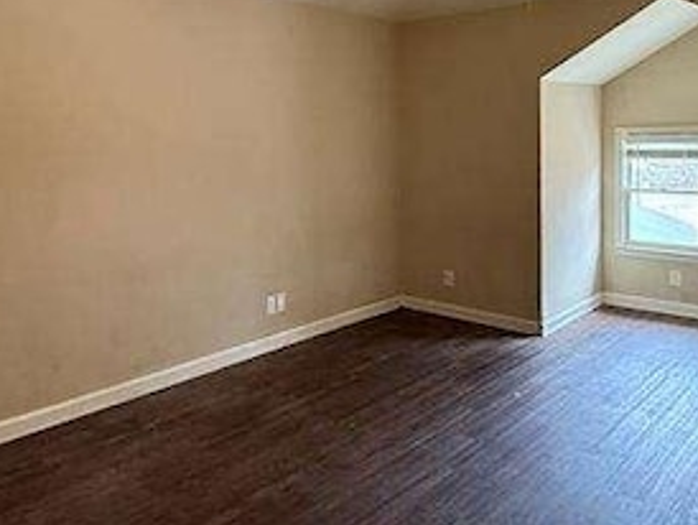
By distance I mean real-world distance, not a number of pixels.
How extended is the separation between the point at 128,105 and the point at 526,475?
2.73m

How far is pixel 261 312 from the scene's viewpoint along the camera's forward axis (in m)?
4.68

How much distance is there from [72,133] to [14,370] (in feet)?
4.04

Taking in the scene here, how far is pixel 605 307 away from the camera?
600cm

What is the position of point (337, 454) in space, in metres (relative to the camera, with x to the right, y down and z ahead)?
(-0.08, 0.86, 3.33)

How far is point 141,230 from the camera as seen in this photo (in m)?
3.83

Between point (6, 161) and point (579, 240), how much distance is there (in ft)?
14.2

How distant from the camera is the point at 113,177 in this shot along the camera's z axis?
3.63 m

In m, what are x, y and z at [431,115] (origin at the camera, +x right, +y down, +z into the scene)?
(0.66, -1.25, 5.45)

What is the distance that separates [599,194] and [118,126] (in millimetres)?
4135

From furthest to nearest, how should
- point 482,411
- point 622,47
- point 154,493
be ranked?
point 622,47 > point 482,411 > point 154,493

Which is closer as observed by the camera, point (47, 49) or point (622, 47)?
point (47, 49)

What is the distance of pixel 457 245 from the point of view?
18.0ft

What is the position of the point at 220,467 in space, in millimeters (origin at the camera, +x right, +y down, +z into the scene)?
(-602, 889, 3178)

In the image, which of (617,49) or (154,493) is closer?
(154,493)

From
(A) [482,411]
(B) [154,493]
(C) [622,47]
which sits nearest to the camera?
(B) [154,493]

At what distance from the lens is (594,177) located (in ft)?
19.0

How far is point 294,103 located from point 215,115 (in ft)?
2.42

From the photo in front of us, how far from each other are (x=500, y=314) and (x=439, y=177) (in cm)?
117

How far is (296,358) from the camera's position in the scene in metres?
4.65

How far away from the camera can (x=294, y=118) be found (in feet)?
15.4

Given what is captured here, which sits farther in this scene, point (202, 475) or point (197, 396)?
point (197, 396)

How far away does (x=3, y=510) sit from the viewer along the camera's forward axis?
2786 millimetres
